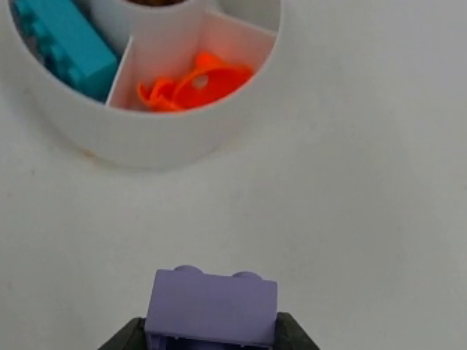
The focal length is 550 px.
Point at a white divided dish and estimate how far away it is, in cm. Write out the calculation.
Pixel: (227, 17)
Edge pixels: (11, 43), (276, 43)
Size in the image = 276 − 11 = 265 px
True size ≈ 13.7 cm
Distance = focal length × true size ÷ size in the image = 550 × 13.7 ÷ 265 = 28.4 cm
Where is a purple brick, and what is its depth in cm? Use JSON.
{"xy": [209, 322], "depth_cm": 13.8}
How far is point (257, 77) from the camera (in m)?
0.290
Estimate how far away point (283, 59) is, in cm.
40.7
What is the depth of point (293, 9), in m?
0.418
